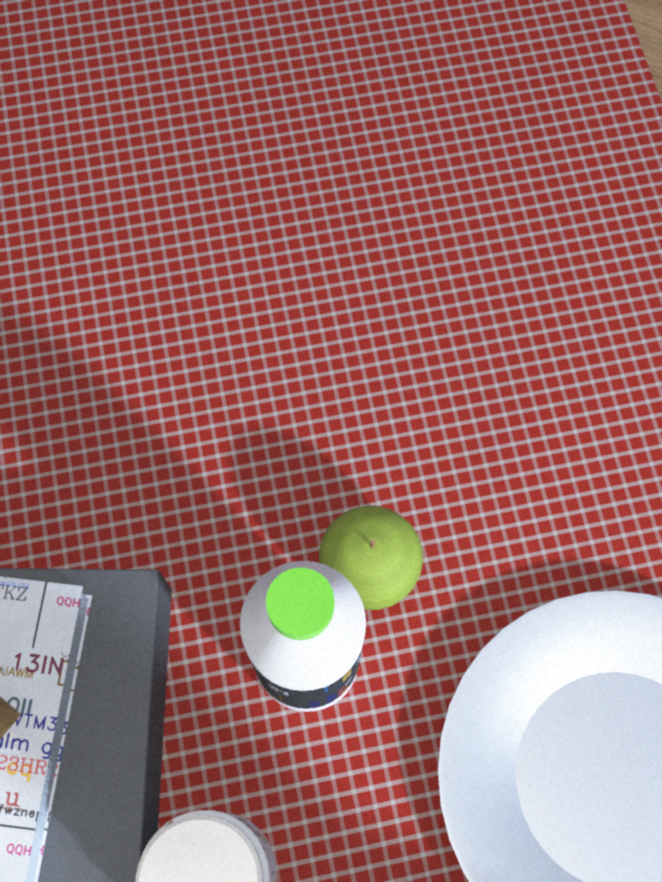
(1) The point at (117,87) vs the bottle at (303,634): is the first one nearer the camera? Return JSON.
Solution: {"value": false}
(2) Say which is more distant from the camera: the point at (335,524) or the point at (251,593). Return JSON.
Solution: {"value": "point at (335,524)"}
(3) Distance from camera: which is greater, the point at (124,797) or the point at (246,580)? Return JSON.
Solution: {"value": "point at (246,580)"}
(4) Estimate depth: the point at (120,577). Measure in millimeters. Return JSON.
Solution: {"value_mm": 602}
